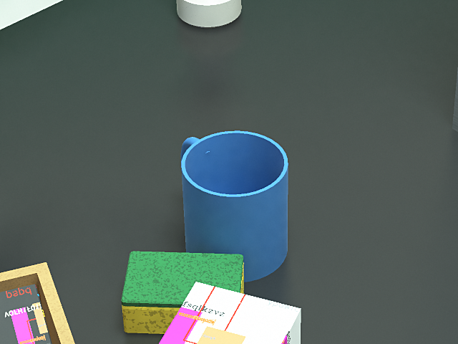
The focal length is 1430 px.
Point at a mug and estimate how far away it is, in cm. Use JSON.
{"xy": [236, 215], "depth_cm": 115.8}
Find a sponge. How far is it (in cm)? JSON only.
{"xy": [171, 284], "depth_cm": 115.1}
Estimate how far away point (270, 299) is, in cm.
118.7
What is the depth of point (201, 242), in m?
1.19
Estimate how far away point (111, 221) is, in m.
1.27
